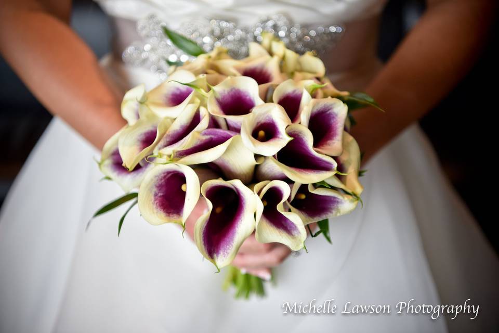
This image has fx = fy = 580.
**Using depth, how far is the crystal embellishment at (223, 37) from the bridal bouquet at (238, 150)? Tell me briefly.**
Between the crystal embellishment at (223, 37) and the bridal bouquet at (238, 150), the distance is 31.0 cm.

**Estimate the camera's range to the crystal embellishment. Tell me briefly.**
Along the camera's viewing axis, the crystal embellishment is 79.6 cm out.

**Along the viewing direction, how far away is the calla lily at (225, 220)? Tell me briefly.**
In camera coordinates, the calla lily at (225, 220) has a depth of 55.6 cm.

